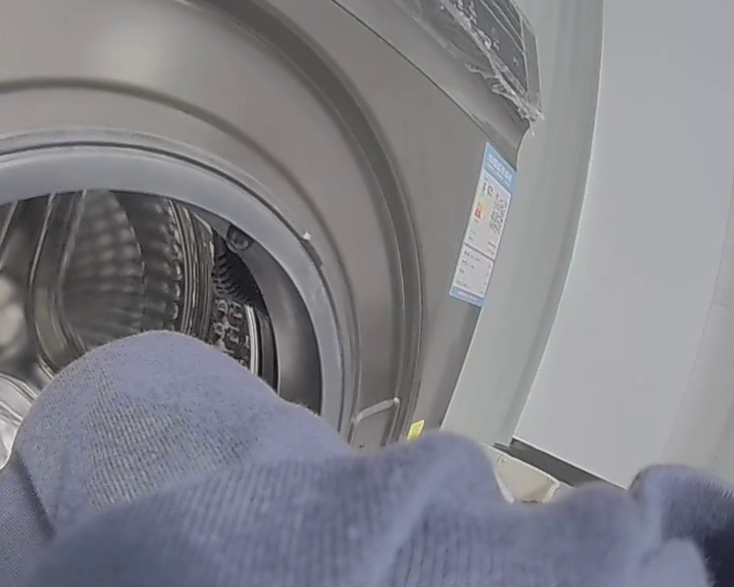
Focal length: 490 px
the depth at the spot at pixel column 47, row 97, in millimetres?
Somewhere near 141 mm.
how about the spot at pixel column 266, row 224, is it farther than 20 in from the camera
no
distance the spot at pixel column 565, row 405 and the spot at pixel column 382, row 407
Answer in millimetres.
About 2373 mm.
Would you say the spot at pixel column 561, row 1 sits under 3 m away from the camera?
yes
